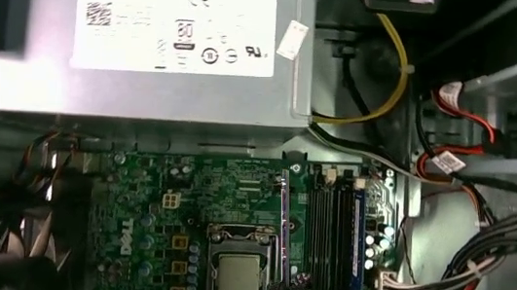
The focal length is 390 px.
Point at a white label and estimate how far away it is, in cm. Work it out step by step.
Pixel: (147, 19)
Edge pixels: (77, 15), (275, 25)
Size in the image = sqrt((275 - 77)**2 + (25 - 15)**2) = 198 px
Physical size ~ 7.8 cm
Depth = focal length * physical size / size in the image = 390 * 7.8 / 198 = 15.4 cm
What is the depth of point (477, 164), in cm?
21.4
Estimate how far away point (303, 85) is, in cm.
15.4
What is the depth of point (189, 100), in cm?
15.1
